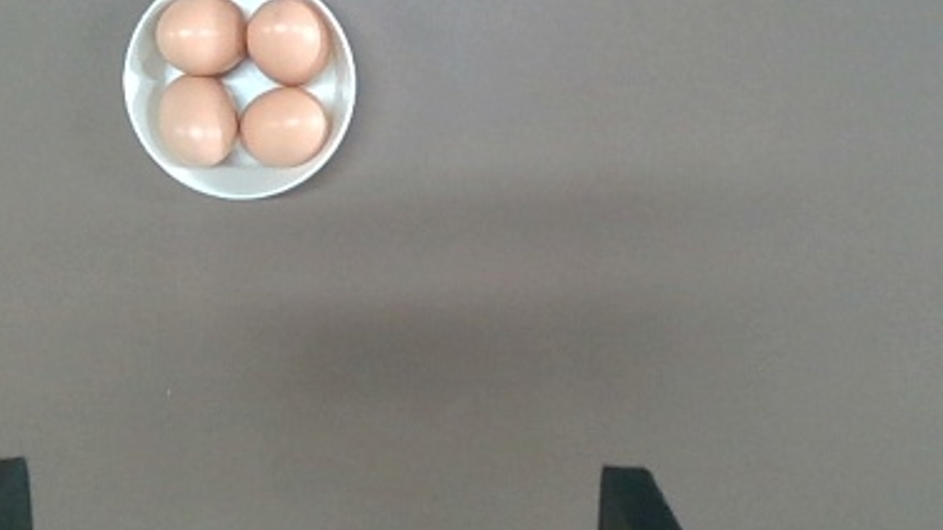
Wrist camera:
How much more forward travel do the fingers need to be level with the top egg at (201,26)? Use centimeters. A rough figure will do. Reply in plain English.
33 centimetres along the approach axis.
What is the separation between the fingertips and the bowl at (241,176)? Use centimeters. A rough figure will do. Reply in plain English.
35 centimetres away.
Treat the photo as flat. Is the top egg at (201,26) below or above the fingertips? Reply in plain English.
The top egg at (201,26) appears above the fingertips in the photo.
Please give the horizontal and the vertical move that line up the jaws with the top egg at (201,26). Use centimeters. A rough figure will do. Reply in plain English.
8 centimetres left and 8 centimetres up, then it's aligned.
